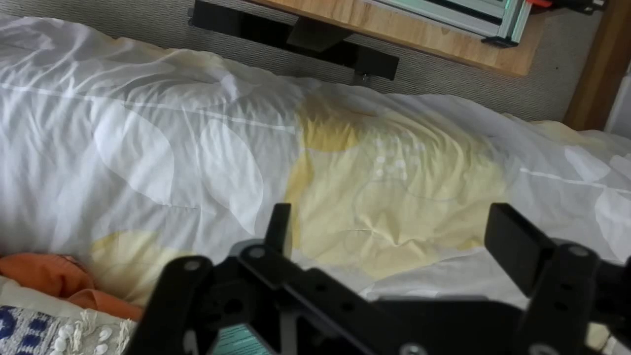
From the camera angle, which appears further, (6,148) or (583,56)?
(583,56)

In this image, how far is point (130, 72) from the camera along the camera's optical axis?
0.574 meters

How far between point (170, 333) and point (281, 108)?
532 mm

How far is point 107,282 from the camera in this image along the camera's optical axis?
0.604 m

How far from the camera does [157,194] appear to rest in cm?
57.0

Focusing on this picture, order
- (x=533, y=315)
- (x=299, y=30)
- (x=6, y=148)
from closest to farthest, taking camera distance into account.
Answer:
(x=533, y=315), (x=6, y=148), (x=299, y=30)

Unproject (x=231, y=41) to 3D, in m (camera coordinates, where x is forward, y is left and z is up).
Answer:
(1.085, 0.256, 0.415)

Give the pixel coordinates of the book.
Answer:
(242, 341)

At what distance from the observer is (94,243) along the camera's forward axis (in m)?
0.580

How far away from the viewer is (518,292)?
0.683 metres

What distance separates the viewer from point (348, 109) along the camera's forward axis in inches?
26.95

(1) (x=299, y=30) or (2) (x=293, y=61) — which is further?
(2) (x=293, y=61)

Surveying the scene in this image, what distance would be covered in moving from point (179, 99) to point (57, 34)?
267mm

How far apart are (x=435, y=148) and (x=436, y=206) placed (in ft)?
0.330

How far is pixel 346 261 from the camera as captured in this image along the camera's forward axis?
63.5 centimetres

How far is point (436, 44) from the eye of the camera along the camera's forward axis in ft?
1.846

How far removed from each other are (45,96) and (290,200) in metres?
0.382

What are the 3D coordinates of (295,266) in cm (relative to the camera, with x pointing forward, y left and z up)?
(10.4, 0.6, -2.5)
